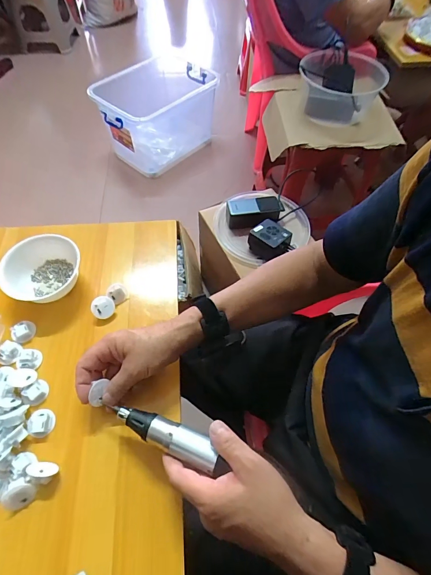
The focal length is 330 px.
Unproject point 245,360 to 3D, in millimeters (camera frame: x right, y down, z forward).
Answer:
(49, 118, 535)

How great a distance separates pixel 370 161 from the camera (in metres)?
1.12

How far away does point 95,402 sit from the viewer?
40.0 centimetres

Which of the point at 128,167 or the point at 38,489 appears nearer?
the point at 38,489

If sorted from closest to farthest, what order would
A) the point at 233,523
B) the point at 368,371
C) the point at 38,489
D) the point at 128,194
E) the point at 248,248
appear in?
the point at 233,523 < the point at 368,371 < the point at 38,489 < the point at 248,248 < the point at 128,194

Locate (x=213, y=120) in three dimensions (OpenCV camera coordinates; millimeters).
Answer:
(-10, -786, 1542)

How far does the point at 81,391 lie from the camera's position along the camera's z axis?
392 millimetres

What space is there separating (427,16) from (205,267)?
2.800ft

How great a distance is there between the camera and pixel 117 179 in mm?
1251

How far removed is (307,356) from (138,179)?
1.04 meters

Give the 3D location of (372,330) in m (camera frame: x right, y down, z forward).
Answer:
(0.163, 0.045, 0.341)

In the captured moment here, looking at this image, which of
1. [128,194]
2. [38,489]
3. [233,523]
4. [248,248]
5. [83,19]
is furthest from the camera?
[83,19]

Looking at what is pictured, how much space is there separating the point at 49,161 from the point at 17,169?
6.15 inches

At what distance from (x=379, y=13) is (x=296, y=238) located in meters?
0.67

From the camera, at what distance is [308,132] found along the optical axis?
2.604ft

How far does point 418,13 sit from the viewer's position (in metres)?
0.94

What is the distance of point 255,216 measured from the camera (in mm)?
788

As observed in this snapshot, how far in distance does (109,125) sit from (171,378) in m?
1.05

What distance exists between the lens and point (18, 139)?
1.56 metres

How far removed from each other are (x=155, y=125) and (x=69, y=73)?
0.68 metres

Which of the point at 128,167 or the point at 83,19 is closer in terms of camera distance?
the point at 128,167

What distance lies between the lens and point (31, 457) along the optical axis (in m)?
0.39
